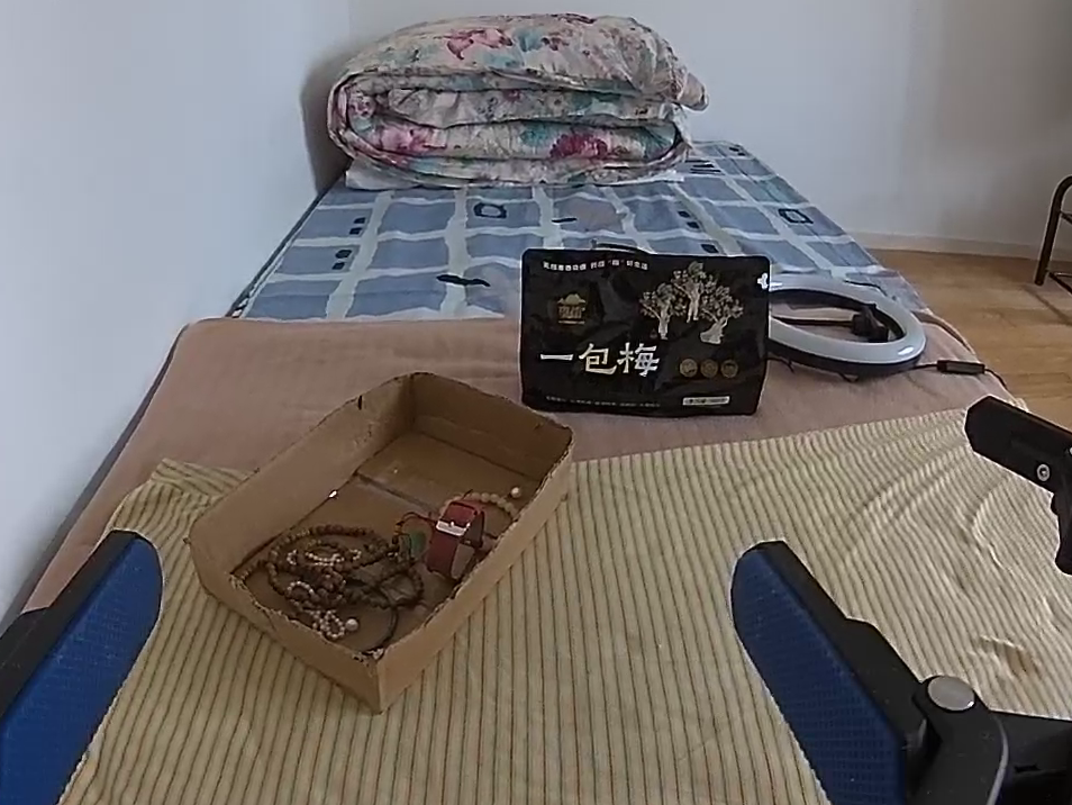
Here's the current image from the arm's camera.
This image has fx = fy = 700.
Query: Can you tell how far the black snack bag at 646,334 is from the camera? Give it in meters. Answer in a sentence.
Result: The camera sees the black snack bag at 646,334 at a depth of 0.622 meters.
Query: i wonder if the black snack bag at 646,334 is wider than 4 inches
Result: Yes
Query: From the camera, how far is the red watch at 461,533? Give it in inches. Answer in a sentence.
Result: The camera sees the red watch at 461,533 at a depth of 17.3 inches.
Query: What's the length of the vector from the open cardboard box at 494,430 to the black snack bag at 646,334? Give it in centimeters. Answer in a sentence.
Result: The open cardboard box at 494,430 and the black snack bag at 646,334 are 17.3 centimeters apart.
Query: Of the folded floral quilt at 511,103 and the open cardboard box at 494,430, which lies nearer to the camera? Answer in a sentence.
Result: Of the two, the folded floral quilt at 511,103 and the open cardboard box at 494,430, the one nearest the camera is the open cardboard box.
